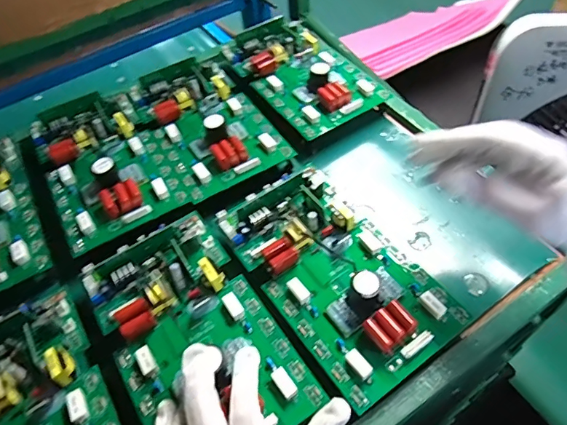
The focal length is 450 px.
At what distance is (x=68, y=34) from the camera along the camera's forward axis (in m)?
0.532

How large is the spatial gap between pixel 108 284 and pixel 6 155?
0.815 ft

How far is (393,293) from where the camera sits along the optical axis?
38.8cm

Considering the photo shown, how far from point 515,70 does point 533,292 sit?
314 mm

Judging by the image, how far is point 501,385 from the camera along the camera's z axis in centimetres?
70.9

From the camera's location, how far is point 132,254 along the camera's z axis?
1.380 ft

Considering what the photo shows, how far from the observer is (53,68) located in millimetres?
692

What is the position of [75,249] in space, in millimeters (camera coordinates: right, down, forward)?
(-205, 36, 452)

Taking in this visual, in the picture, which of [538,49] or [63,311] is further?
[538,49]

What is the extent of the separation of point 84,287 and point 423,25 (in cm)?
111.9

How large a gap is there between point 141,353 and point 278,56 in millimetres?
402

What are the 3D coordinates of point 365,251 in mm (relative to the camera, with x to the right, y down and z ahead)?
(76, 36, 418)

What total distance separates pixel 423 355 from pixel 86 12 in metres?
0.512

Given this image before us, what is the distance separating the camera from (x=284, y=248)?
1.349ft

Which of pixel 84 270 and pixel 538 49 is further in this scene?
pixel 538 49

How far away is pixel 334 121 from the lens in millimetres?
529

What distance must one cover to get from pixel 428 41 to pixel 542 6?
0.591 metres

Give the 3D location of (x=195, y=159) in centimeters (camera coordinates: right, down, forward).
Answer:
(-9.8, -6.0, 50.7)

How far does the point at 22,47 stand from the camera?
1.661 ft

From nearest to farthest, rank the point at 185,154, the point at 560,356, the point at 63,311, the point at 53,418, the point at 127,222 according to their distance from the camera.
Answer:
1. the point at 53,418
2. the point at 63,311
3. the point at 127,222
4. the point at 185,154
5. the point at 560,356

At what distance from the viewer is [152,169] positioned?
509mm

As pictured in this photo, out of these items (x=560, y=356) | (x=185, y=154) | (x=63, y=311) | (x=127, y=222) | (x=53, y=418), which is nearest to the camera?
(x=53, y=418)

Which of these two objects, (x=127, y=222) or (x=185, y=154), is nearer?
(x=127, y=222)
